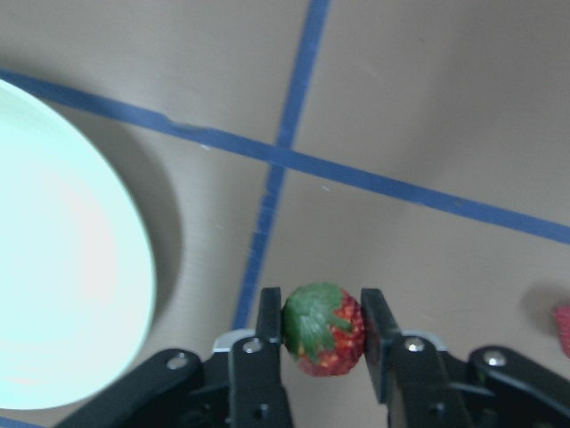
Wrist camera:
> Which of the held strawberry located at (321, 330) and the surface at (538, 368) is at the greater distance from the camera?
held strawberry located at (321, 330)
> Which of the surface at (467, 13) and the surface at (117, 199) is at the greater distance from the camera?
surface at (117, 199)
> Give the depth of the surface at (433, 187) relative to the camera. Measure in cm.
21.5
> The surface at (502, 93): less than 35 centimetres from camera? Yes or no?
Yes.
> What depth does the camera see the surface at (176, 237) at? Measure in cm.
22.6
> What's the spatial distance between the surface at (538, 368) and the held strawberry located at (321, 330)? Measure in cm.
6.1
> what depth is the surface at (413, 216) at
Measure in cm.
22.0
